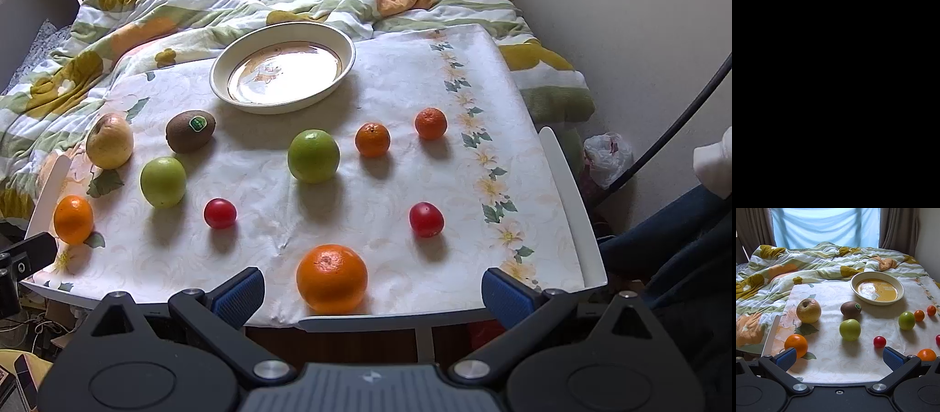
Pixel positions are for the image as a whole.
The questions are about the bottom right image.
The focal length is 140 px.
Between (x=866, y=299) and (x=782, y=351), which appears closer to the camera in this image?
(x=782, y=351)

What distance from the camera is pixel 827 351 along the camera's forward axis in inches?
12.64

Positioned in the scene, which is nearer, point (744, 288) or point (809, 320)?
point (809, 320)

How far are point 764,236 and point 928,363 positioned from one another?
1.73 metres

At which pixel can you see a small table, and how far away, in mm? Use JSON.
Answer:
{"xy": [832, 361], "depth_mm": 302}

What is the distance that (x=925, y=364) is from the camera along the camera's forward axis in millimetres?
79

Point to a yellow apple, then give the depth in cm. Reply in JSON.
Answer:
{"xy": [808, 313], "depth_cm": 35.0}

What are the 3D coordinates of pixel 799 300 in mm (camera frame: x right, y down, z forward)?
(-137, -33, 467)

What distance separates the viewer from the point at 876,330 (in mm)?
361

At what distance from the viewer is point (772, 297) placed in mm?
787

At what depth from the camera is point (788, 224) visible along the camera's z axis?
1.34 metres

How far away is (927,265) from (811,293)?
1.27 m

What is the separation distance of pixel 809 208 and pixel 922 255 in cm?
137.9

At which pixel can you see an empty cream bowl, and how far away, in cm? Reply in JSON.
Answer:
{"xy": [877, 290], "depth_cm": 48.3}

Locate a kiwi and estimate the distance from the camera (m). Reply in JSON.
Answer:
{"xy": [850, 310], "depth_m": 0.375}

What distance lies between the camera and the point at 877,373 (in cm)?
27.2

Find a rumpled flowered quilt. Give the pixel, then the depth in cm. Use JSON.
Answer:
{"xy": [776, 274], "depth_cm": 93.3}

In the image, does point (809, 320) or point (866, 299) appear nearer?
point (809, 320)

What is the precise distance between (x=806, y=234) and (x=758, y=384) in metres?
1.73

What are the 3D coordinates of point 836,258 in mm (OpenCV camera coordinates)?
(-17, -469, 1173)

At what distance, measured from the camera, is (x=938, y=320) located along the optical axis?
37.2cm

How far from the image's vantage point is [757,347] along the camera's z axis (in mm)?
668
